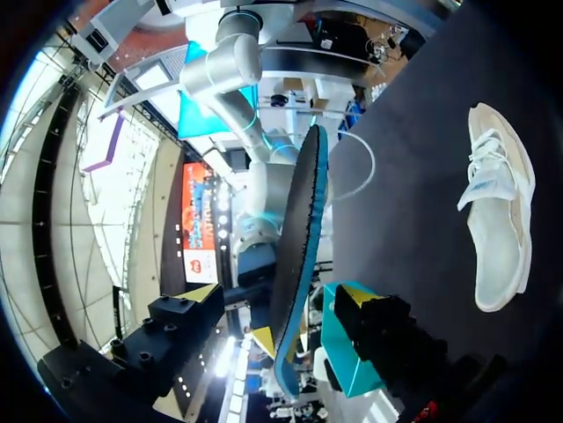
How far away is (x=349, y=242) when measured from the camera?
784 millimetres

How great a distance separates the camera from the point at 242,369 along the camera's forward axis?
15.957 feet

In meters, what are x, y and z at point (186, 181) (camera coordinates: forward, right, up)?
(6.221, -3.471, 1.296)

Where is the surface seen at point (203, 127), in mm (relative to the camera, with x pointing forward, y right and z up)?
(1230, -583, 680)

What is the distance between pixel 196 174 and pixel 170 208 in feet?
5.205

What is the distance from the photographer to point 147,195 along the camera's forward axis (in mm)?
4650

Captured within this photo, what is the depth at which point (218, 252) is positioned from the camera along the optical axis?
6.420 meters

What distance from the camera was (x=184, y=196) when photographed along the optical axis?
621.7 centimetres

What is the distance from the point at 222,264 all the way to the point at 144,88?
595.9cm

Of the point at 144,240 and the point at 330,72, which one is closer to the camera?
the point at 330,72

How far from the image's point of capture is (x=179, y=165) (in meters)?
5.968

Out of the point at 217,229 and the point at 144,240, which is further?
the point at 217,229

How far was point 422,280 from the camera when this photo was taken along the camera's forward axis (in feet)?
1.062

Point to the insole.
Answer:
(295, 256)

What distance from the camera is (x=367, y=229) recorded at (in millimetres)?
622

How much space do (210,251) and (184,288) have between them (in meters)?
1.893

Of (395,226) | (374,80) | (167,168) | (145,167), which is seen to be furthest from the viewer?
(167,168)

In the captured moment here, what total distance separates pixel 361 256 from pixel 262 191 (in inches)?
20.43
